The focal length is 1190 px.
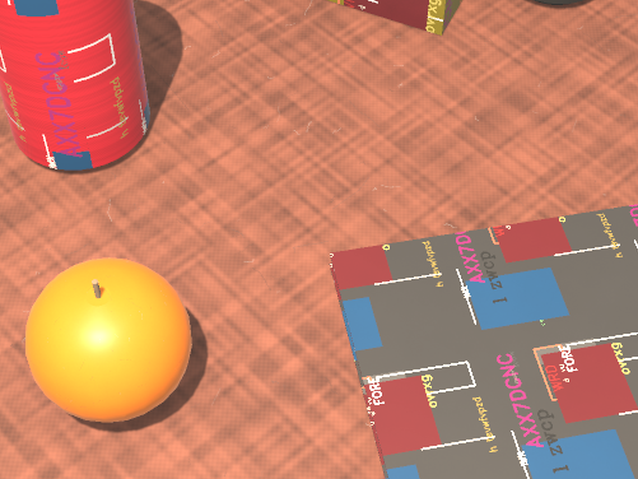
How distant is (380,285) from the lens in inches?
22.24

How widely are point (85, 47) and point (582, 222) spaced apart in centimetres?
25.4

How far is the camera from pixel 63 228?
597 millimetres

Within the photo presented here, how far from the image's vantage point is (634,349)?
544 mm

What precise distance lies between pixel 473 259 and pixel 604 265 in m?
0.062

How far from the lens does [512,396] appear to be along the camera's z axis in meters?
0.528

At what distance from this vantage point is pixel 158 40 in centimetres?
68.2

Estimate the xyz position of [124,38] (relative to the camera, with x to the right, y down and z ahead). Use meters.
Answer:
(-0.094, -0.096, 0.571)

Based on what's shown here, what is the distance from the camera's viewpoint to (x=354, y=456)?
20.46 inches

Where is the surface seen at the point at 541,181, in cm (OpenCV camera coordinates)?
(11.5, -3.0, 61.8)

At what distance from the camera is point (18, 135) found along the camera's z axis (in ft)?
2.002

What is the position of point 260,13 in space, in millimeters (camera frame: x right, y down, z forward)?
(-34, -132, 697)

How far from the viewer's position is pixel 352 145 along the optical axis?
0.633 m

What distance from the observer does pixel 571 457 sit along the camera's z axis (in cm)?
51.0

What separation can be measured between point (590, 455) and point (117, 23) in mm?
291
